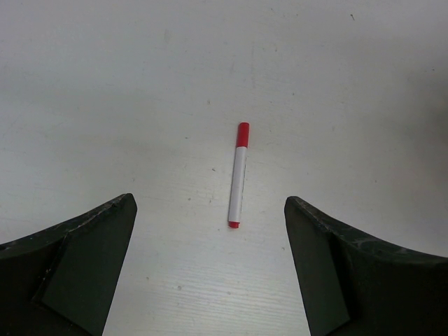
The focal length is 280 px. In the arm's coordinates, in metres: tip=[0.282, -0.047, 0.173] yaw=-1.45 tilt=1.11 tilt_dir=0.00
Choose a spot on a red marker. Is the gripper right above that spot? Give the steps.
Red marker: at (243, 129)
Going straight down, the gripper lands at: (178, 215)
Offset right in the picture ≈ 0.071 m
Offset up in the picture ≈ 0.102 m
Picture right, in the arm's axes = (cos(yaw), sin(yaw)) = (cos(-1.45), sin(-1.45)) = (0.121, -0.993)
Picture up, in the arm's axes = (-sin(yaw), cos(yaw)) = (0.993, 0.121)
Move = offset right × picture right + offset up × picture up = 0.071 × (0.121, -0.993) + 0.102 × (0.993, 0.121) = (0.110, -0.058) m
Goal = tip + move = (0.282, -0.047) + (0.110, -0.058) = (0.392, -0.105) m
Distance to move = √(0.110² + (-0.058)²) = 0.124 m
Lined up (within 0.02 m)? 0.124 ≥ 0.02, so no
